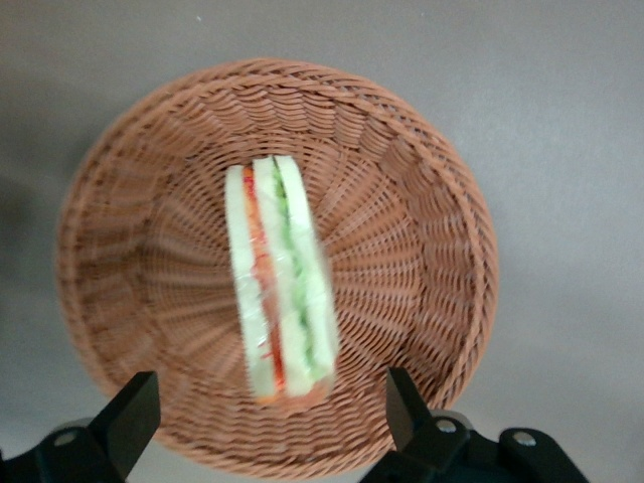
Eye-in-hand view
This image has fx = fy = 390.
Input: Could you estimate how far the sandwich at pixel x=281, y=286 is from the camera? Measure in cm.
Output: 20.6 centimeters
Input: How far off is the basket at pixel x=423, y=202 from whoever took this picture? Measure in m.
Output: 0.270 meters
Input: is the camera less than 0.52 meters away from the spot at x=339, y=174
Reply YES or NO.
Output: YES
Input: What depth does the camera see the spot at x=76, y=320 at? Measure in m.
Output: 0.264 meters
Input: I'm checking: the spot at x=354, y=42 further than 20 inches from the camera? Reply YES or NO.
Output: NO
